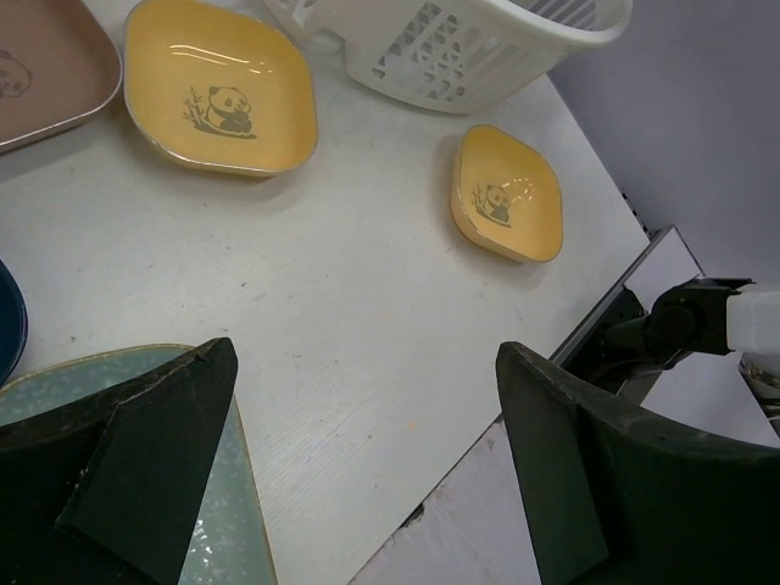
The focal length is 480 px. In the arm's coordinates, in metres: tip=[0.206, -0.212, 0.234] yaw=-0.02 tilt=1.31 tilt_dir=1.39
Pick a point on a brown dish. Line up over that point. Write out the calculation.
Brown dish: pixel (61, 66)
Where the gripper would land: (208, 424)
Gap right in the image ≈ -0.137 m
Gap up in the image ≈ 0.233 m
Image right, in the arm's axes = (cos(yaw), sin(yaw)) = (cos(-0.02), sin(-0.02)) = (1.000, -0.020)
Image up, in the arm's axes = (-sin(yaw), cos(yaw)) = (0.020, 1.000)
Move = gap right * image right + gap up * image up = -0.137 * (1.000, -0.020) + 0.233 * (0.020, 1.000) = (-0.132, 0.236) m
Goal = tip + move = (0.206, -0.212) + (-0.132, 0.236) = (0.074, 0.024) m
Length of the move = sqrt((-0.132)^2 + 0.236^2) = 0.270 m
Already lined up (within 0.02 m)? 0.270 >= 0.02, so no
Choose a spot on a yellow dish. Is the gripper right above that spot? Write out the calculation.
Yellow dish: pixel (221, 94)
Where the gripper would land: (208, 424)
Gap right in the image ≈ -0.030 m (measured in the arm's xy plane; from this camera angle, the point appears right of the landing spot)
Gap up in the image ≈ 0.262 m
Image right, in the arm's axes = (cos(yaw), sin(yaw)) = (cos(-0.02), sin(-0.02)) = (1.000, -0.020)
Image up, in the arm's axes = (-sin(yaw), cos(yaw)) = (0.020, 1.000)
Move = gap right * image right + gap up * image up = -0.030 * (1.000, -0.020) + 0.262 * (0.020, 1.000) = (-0.025, 0.263) m
Goal = tip + move = (0.206, -0.212) + (-0.025, 0.263) = (0.181, 0.051) m
Length of the move = sqrt((-0.025)^2 + 0.263^2) = 0.264 m
Lined up (within 0.02 m)? 0.264 >= 0.02, so no
